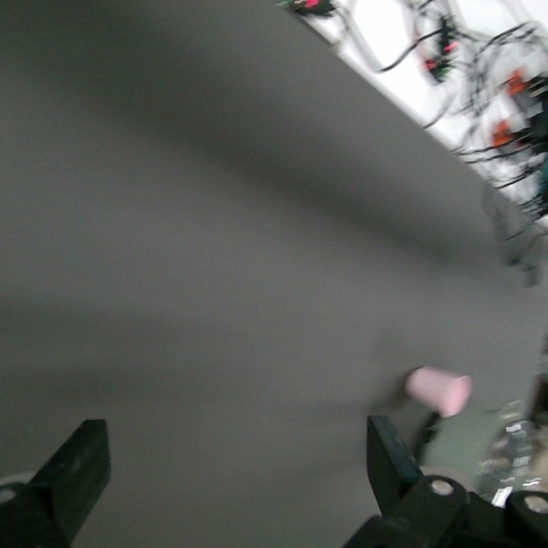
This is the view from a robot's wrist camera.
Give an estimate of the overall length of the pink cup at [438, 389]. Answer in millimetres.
About 113 millimetres, I think.
